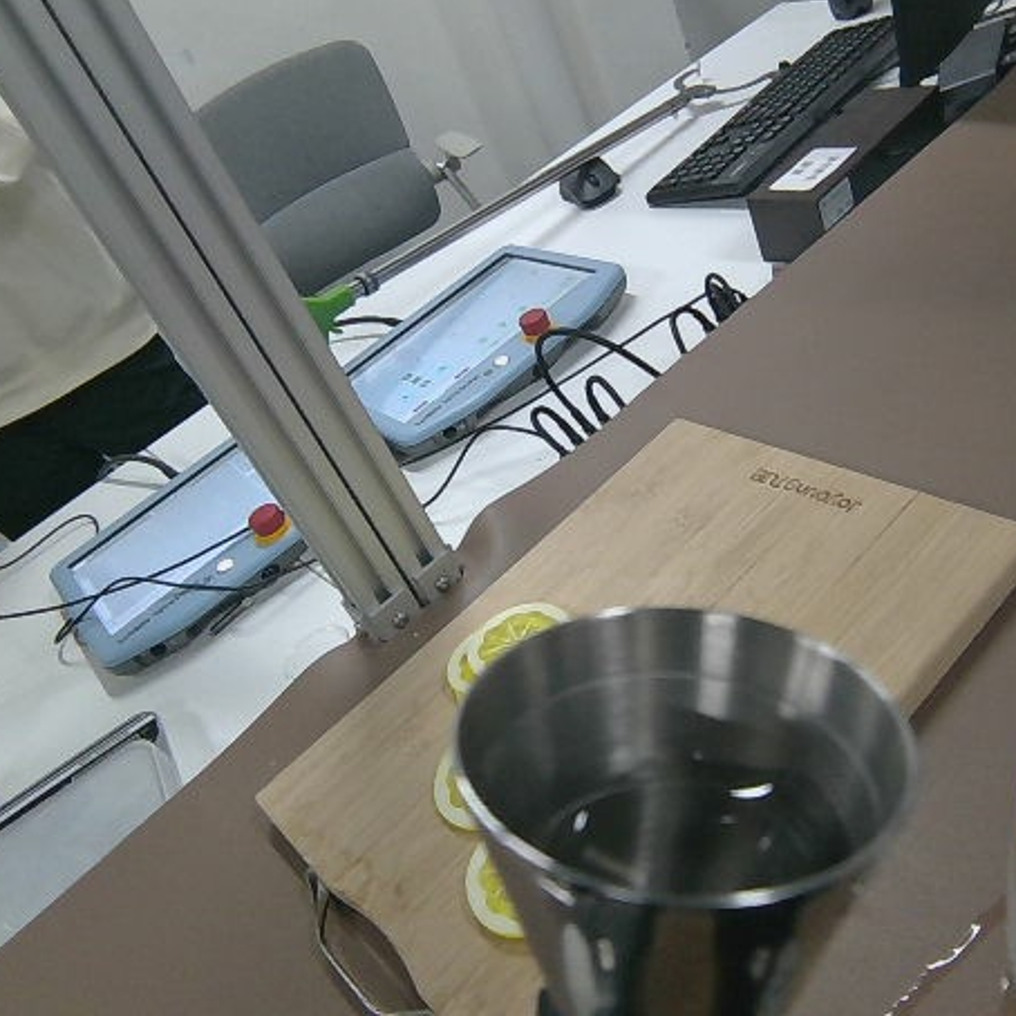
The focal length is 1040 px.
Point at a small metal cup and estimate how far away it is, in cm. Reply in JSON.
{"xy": [683, 779], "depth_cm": 21.5}
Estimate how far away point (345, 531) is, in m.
0.57
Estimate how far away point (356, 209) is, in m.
2.18
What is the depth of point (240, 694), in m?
0.80
